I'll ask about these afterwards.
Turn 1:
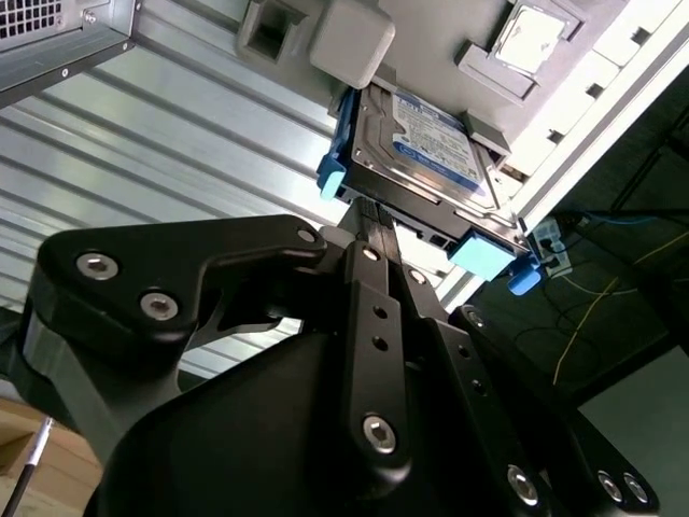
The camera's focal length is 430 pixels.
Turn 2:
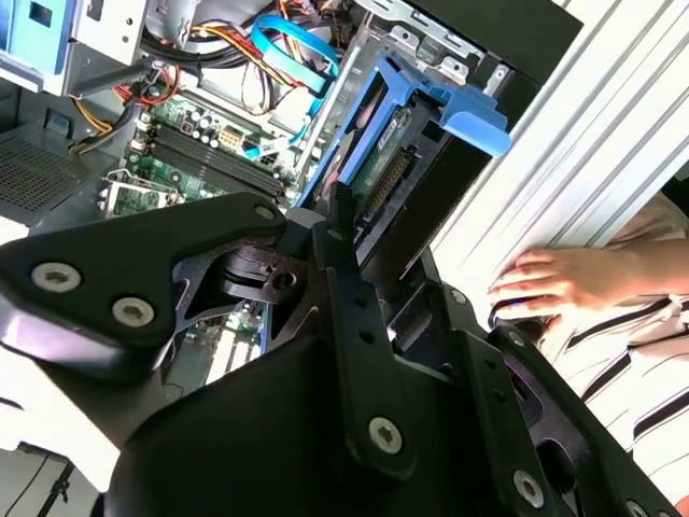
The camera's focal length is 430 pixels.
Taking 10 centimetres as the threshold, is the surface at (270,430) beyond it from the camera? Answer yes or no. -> no
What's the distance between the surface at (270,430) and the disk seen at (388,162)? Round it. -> around 10 centimetres
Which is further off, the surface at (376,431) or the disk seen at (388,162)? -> the disk seen at (388,162)
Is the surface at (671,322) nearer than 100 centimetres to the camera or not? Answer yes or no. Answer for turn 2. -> yes
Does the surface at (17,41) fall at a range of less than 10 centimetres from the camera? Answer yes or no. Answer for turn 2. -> no
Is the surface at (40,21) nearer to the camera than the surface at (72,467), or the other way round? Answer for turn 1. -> the surface at (40,21)
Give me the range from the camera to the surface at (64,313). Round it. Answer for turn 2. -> around 6 centimetres
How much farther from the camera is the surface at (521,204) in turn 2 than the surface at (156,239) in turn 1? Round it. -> 39 centimetres
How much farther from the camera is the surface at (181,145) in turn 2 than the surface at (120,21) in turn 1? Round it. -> 12 centimetres
